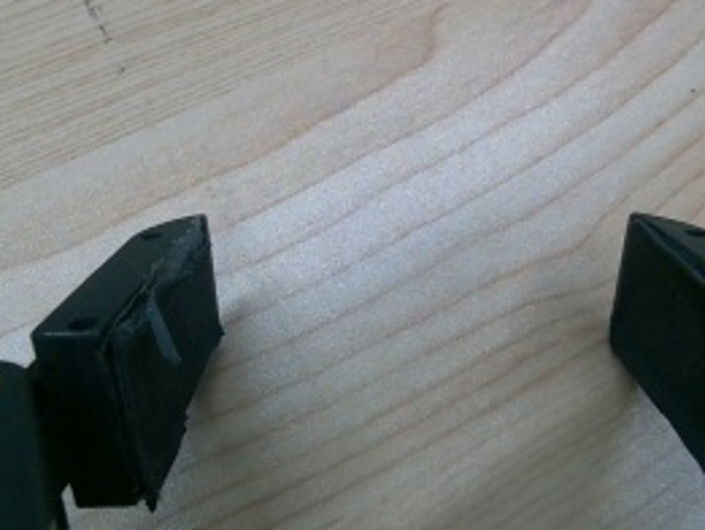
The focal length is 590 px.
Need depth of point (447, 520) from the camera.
The camera is 0.092 metres from point (447, 520).

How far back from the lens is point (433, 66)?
It's about 0.133 metres away.

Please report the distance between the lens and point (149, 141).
Its depth is about 0.125 metres.

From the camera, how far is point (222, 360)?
0.104 metres from the camera.

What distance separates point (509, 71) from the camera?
Estimated at 0.132 metres.

